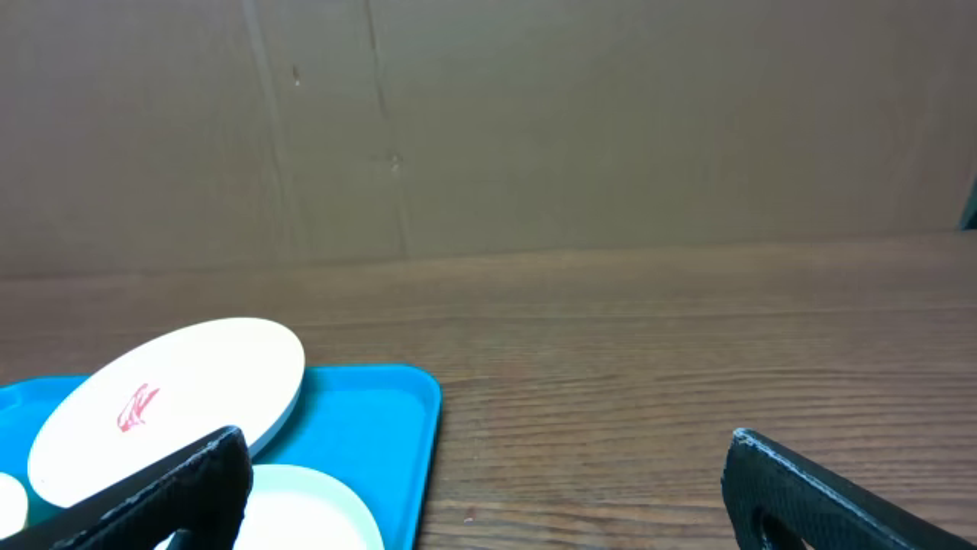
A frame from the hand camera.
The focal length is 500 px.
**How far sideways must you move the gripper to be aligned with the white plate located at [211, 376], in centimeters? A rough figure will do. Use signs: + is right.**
-24

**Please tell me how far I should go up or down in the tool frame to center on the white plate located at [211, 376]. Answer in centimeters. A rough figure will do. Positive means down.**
19

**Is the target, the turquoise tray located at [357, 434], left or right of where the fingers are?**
left

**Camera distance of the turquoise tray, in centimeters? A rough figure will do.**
36

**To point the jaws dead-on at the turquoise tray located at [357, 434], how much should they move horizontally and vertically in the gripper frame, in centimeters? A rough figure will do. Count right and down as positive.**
-9, 18

